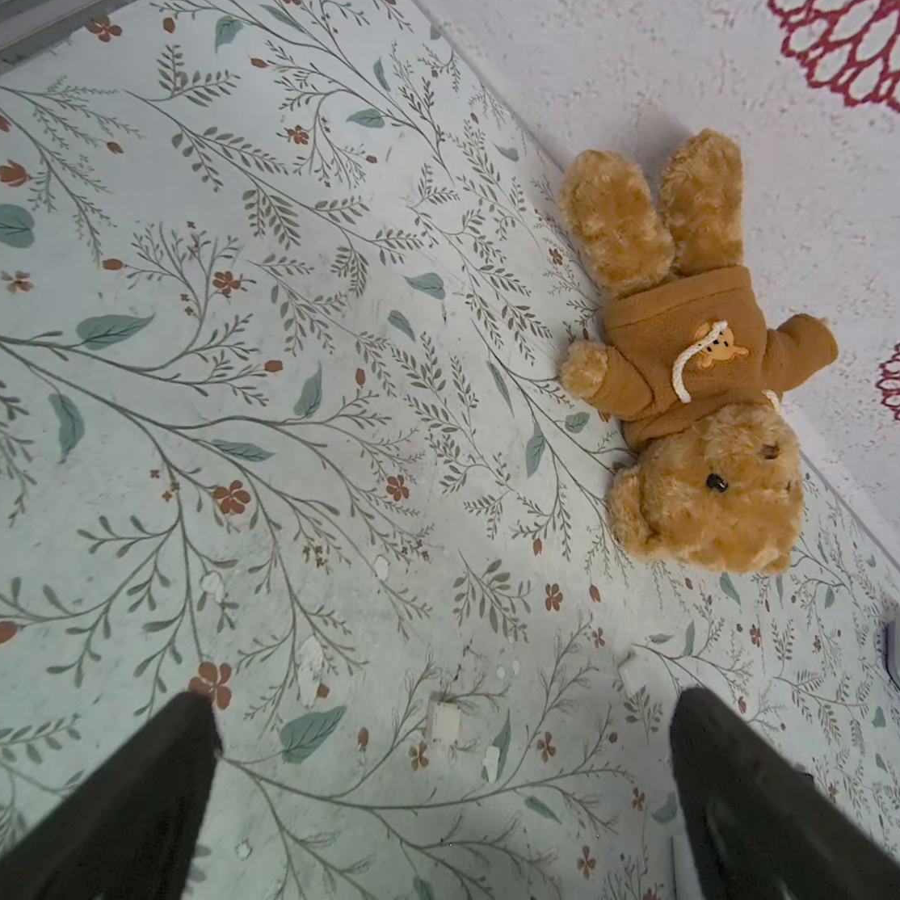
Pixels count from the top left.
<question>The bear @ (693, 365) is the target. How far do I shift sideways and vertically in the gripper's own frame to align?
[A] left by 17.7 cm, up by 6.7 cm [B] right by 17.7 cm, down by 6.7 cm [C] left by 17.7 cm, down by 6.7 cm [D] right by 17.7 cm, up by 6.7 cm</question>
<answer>[B]</answer>
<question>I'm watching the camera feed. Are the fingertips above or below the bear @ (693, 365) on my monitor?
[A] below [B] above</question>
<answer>[A]</answer>
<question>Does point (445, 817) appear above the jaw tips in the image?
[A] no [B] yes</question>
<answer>[A]</answer>
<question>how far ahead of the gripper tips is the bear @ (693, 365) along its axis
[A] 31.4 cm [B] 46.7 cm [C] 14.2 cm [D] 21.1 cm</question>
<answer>[A]</answer>
